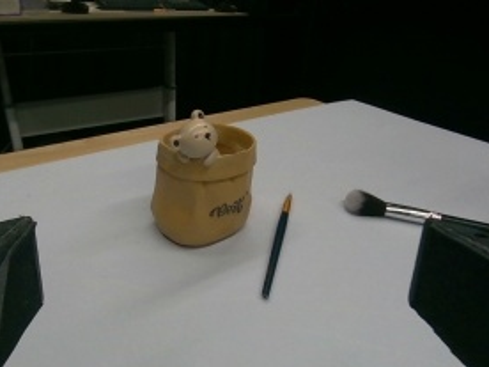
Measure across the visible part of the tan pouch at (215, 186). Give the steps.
Actual size ≈ 7.5 cm
Edge pixels: (157, 180), (250, 190)
Apparent size = √((250 − 157)² + (190 − 180)²) = 94 px
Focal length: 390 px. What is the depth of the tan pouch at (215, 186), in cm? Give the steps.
Distance from the camera = focal length × actual size / apparent size = 390 × 7.5 / 94 = 31.1 cm
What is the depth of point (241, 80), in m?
2.401
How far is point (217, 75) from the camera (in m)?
2.309
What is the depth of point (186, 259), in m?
0.299
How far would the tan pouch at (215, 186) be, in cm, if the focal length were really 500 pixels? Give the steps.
Distance from the camera = focal length × actual size / apparent size = 500 × 7.5 / 94 = 39.9 cm
